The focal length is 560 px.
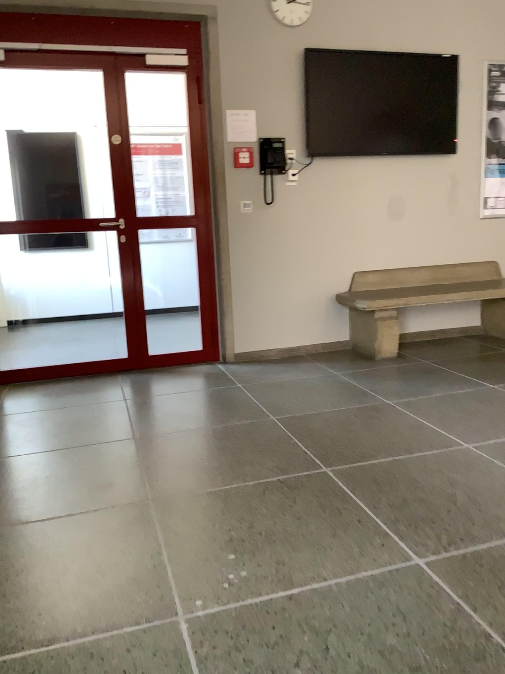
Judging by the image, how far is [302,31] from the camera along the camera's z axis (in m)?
4.02

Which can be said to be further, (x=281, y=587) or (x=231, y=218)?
(x=231, y=218)

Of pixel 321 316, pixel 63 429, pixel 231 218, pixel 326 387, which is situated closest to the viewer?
pixel 63 429

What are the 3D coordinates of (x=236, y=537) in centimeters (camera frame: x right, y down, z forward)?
(-5, 68, 184)

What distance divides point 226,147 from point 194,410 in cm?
196

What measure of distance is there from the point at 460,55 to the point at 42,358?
3.93m

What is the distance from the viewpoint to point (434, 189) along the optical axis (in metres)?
4.52

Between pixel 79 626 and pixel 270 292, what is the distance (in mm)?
3074

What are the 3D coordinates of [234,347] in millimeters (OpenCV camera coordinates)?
(-131, 136, 4242)

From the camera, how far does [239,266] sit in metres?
4.18

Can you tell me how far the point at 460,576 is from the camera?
159 cm

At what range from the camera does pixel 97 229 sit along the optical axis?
13.0 ft

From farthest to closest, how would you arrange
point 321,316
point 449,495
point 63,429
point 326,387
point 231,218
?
point 321,316, point 231,218, point 326,387, point 63,429, point 449,495

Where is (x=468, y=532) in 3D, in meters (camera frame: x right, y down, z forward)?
(0.70, 0.65, 1.81)

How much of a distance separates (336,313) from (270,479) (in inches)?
95.7

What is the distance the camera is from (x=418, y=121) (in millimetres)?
4332

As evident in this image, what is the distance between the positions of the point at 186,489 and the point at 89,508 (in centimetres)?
37

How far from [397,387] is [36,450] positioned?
206cm

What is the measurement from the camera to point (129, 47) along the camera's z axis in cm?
373

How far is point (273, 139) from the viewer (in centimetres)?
409

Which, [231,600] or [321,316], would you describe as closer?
[231,600]

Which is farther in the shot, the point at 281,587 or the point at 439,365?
the point at 439,365

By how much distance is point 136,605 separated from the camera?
153 cm
